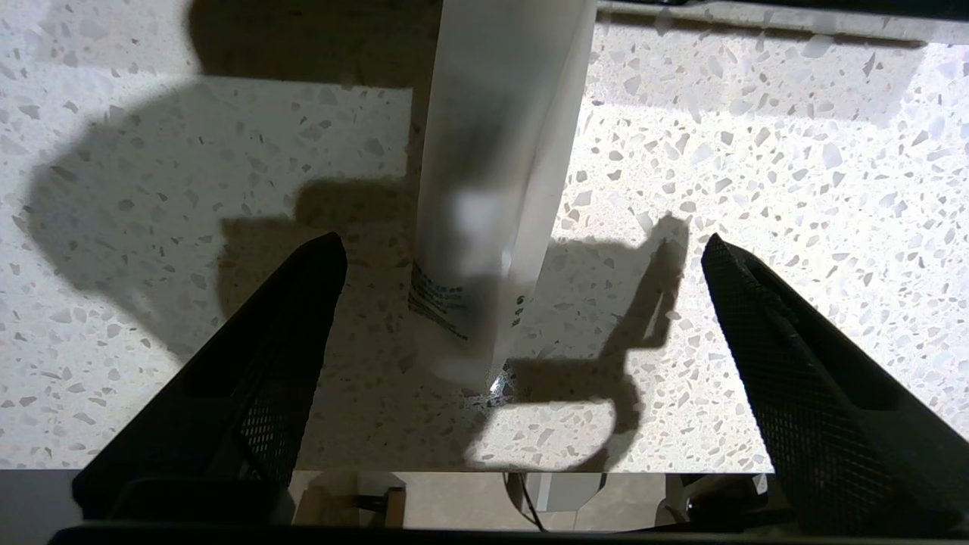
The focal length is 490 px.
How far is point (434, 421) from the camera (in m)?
0.160
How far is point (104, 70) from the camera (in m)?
0.118
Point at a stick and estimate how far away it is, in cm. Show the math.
Position in the image: (492, 188)
Edge pixels: (420, 179), (560, 200)
Size in the image = √((560 − 420)² + (200 − 179)²) = 142 px
Real size ≈ 2.8 cm
Depth = focal length × real size ÷ size in the image = 490 × 2.8 ÷ 142 = 9.7 cm
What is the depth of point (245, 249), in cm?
13.6
